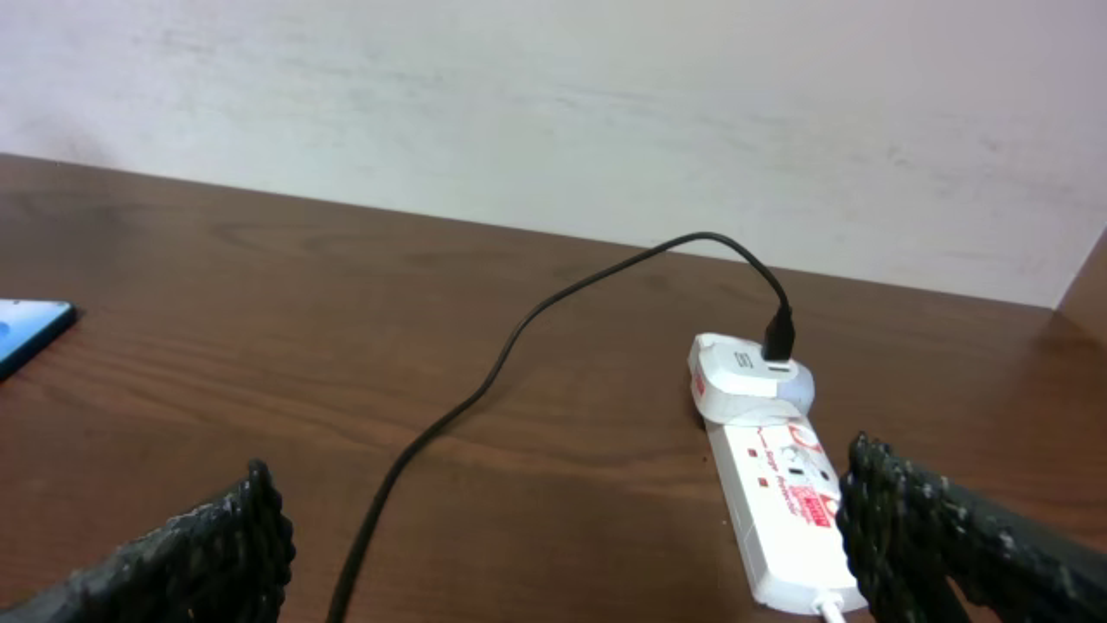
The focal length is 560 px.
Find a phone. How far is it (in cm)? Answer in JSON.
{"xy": [37, 321], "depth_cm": 36.8}
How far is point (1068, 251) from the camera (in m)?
0.592
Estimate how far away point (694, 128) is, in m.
0.559
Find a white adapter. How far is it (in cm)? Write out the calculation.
Location: (751, 391)
Opposite edges: (724, 488), (830, 463)
Span in pixels = sqrt((830 - 724)^2 + (488 - 463)^2) = 109 px
Actual span: about 6.5 cm
Depth = focal length * actual span / span in pixels = 560 * 6.5 / 109 = 33.4 cm
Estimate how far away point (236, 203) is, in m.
0.589
